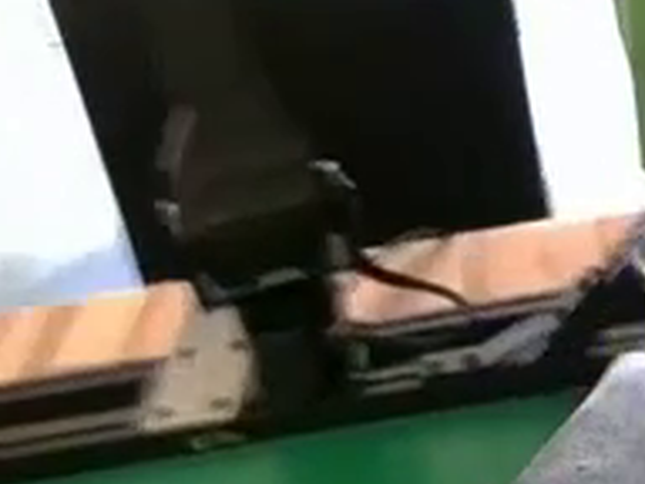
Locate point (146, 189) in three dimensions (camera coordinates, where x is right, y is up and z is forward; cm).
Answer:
(-26.9, 8.5, 186.3)

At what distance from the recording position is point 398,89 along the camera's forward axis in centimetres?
174.9

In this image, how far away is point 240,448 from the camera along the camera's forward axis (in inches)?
23.66

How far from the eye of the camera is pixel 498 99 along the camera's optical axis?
1747 millimetres

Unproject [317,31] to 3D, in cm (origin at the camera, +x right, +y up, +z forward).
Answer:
(-0.1, 32.3, 171.9)

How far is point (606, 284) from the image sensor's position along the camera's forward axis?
21.47 inches

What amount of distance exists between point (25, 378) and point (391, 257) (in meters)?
0.228

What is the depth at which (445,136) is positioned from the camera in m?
1.777

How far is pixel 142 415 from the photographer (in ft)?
2.053

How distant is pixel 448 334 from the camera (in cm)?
60.8

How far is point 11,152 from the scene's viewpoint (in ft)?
11.777

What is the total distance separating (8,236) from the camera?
120.17 inches

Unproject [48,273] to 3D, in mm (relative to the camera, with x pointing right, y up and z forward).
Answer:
(-621, -74, 2795)
